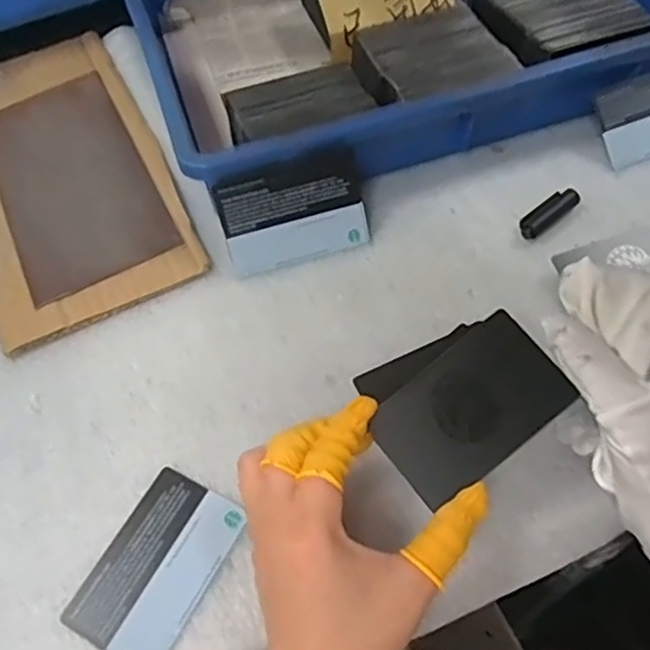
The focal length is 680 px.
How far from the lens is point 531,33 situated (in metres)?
0.451

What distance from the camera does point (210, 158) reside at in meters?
0.394

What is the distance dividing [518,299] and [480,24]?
200 millimetres

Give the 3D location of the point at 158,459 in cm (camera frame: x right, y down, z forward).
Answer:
(-8.8, 7.2, 35.9)

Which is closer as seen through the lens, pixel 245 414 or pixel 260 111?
pixel 245 414

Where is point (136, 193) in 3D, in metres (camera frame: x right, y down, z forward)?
(-0.126, -0.088, 0.452)

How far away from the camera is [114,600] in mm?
321

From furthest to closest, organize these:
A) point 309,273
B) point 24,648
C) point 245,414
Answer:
1. point 309,273
2. point 245,414
3. point 24,648

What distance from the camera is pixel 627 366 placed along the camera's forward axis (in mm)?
306

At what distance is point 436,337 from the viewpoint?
393 mm

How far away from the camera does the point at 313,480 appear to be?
0.281 meters

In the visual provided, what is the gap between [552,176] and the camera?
44.8cm

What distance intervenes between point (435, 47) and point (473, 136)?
65 mm

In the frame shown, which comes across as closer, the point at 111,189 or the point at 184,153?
the point at 184,153

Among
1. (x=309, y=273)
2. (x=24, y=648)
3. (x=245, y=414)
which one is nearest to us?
(x=24, y=648)

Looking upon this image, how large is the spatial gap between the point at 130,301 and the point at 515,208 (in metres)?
0.251

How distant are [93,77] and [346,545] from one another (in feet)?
1.363

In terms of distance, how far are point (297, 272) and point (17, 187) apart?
204 millimetres

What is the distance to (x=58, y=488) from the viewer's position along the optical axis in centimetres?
35.3

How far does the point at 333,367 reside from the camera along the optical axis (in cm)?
38.5

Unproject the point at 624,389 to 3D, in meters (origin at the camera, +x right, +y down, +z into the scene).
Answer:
(0.132, 0.028, 0.300)

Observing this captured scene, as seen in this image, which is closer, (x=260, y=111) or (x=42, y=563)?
(x=42, y=563)

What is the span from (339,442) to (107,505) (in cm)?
13.6
